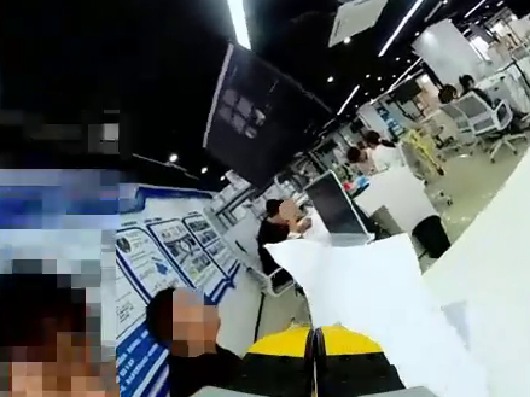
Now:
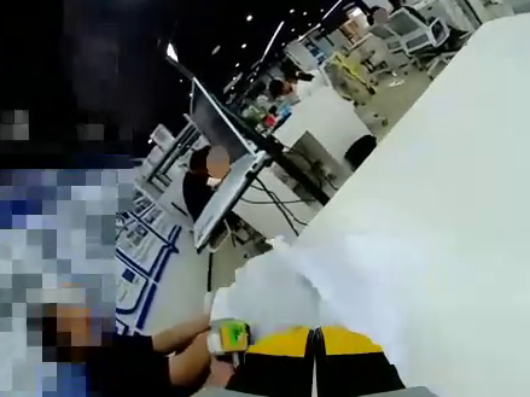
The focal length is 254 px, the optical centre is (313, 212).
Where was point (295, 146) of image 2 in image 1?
[372, 217]
